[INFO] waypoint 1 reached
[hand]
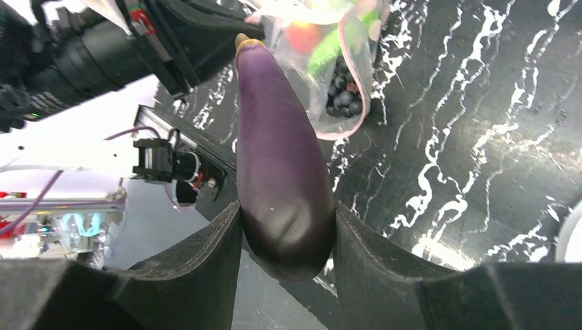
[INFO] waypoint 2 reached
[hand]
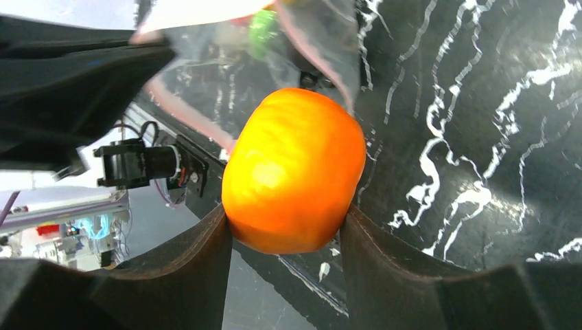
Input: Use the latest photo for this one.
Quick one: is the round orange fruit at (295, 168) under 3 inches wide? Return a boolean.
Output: true
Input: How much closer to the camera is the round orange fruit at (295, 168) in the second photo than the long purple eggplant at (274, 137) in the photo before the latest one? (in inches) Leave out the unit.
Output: 1.2
